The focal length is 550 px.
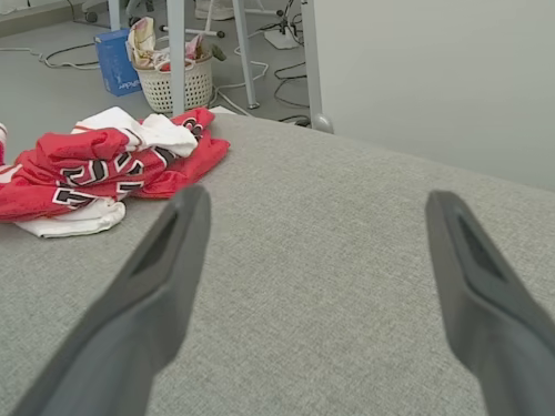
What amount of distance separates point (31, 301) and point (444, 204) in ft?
1.06

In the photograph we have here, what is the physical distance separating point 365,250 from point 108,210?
0.20 metres

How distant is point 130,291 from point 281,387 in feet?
0.66

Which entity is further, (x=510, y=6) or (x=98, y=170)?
(x=510, y=6)

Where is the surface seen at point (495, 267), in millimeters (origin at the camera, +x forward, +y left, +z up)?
(87, -35, -10)

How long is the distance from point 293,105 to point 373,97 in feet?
2.82

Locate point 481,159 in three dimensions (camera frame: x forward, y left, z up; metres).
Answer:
(0.686, -0.261, 0.062)

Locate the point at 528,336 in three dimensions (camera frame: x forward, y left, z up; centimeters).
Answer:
(7.5, -3.4, -1.8)

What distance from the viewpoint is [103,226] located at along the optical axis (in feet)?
1.34

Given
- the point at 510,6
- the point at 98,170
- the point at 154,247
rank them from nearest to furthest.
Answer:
the point at 154,247 < the point at 98,170 < the point at 510,6

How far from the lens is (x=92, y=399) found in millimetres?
70

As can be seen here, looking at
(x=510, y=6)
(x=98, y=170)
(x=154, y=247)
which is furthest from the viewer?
(x=510, y=6)

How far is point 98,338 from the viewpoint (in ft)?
0.25

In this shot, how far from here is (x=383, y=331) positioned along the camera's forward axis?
0.951 ft

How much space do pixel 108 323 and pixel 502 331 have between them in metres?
0.06

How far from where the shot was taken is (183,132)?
1.527 feet

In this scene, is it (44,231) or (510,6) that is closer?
(44,231)

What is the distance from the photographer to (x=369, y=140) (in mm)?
823

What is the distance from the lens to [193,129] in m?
0.49

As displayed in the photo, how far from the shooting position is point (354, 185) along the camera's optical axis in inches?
16.86

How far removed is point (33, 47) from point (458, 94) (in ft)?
8.54

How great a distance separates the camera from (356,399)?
25.7 cm
